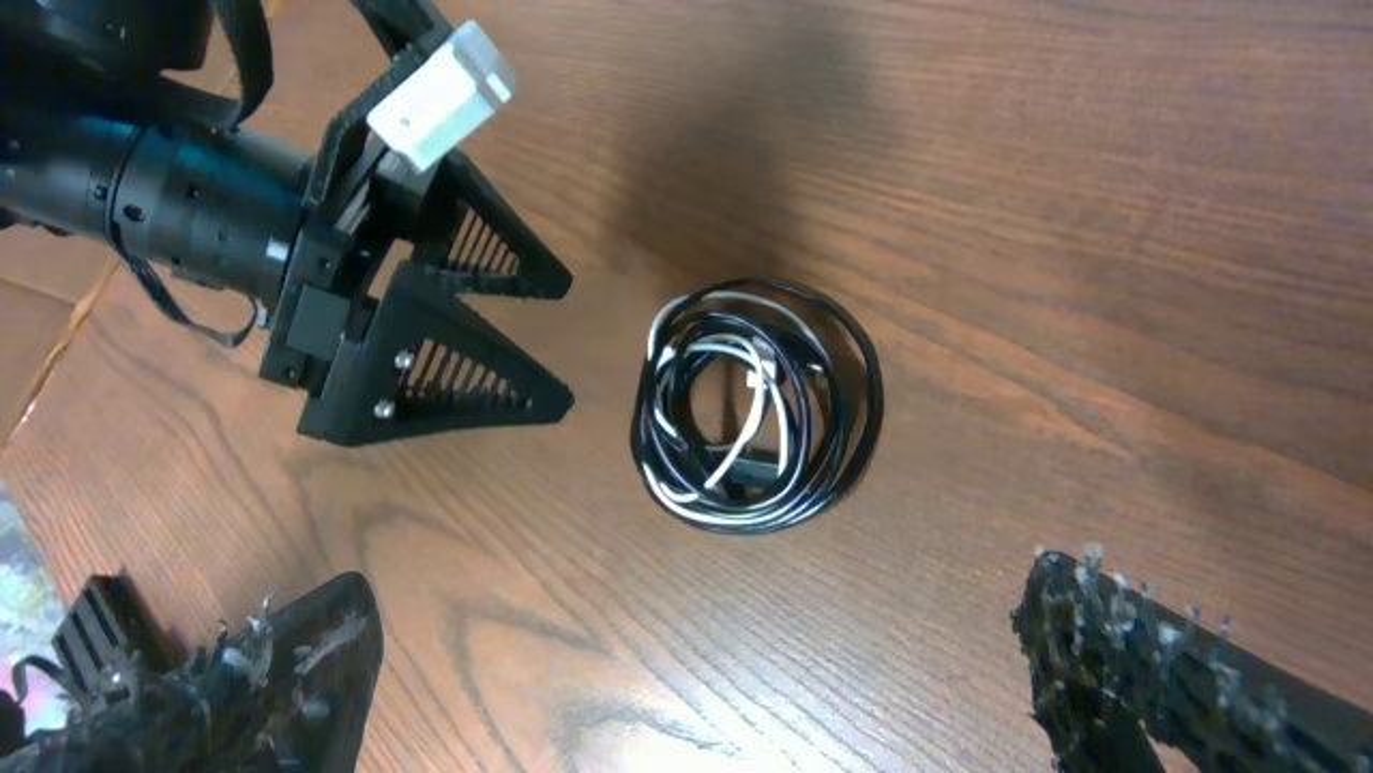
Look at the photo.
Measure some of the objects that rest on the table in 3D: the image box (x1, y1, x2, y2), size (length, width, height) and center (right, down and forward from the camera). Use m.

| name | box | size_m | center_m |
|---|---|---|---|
| coiled black cable | [631, 279, 884, 535] | [0.129, 0.115, 0.028] | [0.032, 0.005, 0.336] |

